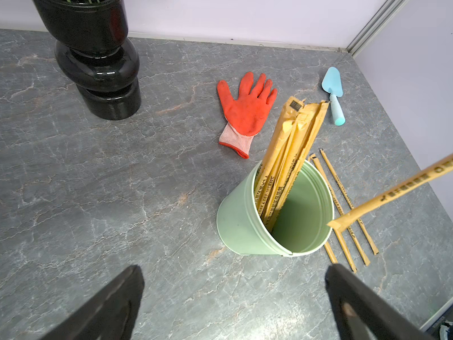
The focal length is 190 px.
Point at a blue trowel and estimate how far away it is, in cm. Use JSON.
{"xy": [331, 84], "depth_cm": 56.2}
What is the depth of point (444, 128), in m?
0.52
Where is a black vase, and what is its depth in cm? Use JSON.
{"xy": [95, 51], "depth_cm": 23.4}
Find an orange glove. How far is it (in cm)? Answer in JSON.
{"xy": [246, 111], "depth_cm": 42.7}
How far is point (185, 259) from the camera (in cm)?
29.4
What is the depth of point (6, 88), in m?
0.31
